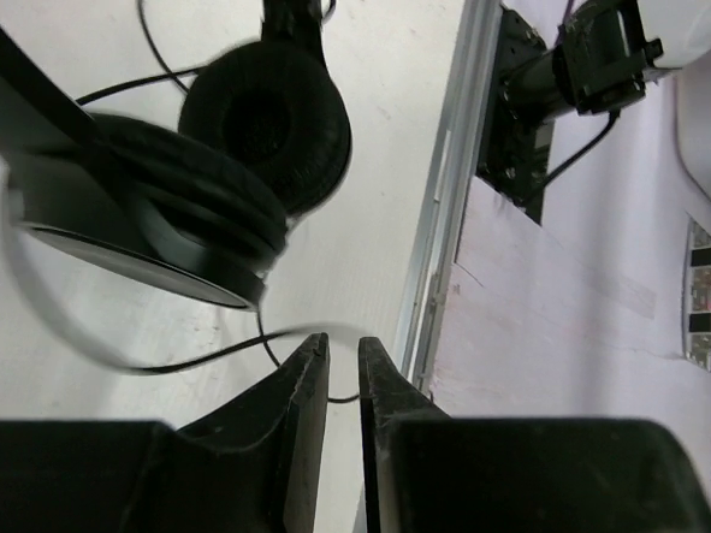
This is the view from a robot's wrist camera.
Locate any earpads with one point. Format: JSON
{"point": [267, 120]}
